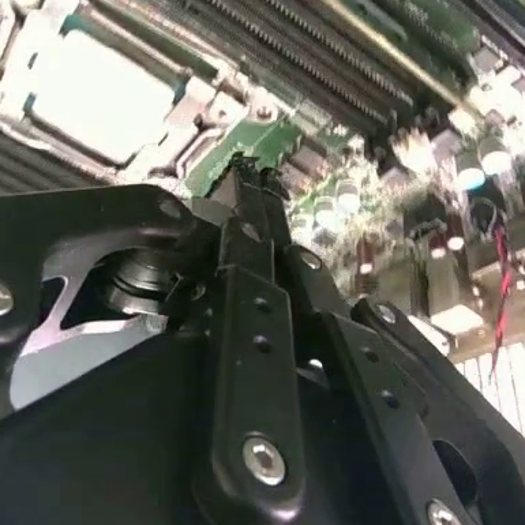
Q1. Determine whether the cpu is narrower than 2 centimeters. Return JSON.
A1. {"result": false}

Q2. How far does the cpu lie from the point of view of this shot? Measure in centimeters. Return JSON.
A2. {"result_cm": 17.8}

